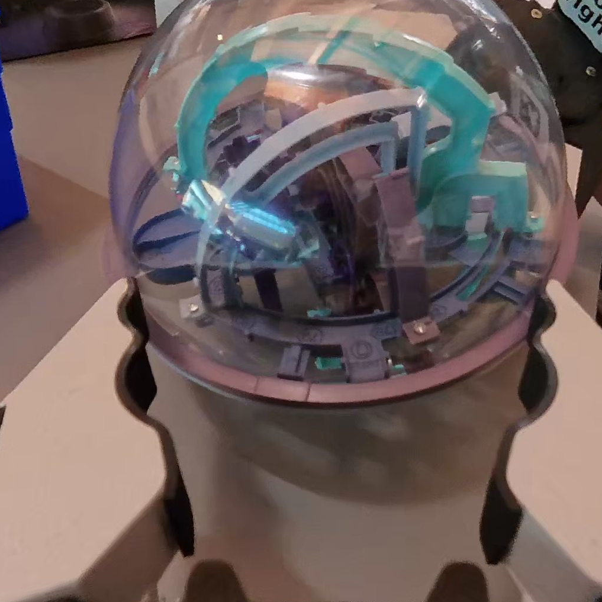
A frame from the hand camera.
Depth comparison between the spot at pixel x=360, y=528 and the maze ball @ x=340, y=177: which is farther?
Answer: The spot at pixel x=360, y=528
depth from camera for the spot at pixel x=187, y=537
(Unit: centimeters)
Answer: 14.0 cm
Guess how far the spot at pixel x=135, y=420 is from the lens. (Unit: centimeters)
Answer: 8.4 cm
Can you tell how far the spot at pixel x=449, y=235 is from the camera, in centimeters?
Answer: 11.4 cm
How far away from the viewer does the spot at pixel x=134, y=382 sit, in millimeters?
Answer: 99 mm
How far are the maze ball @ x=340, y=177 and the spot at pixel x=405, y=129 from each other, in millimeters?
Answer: 19 mm
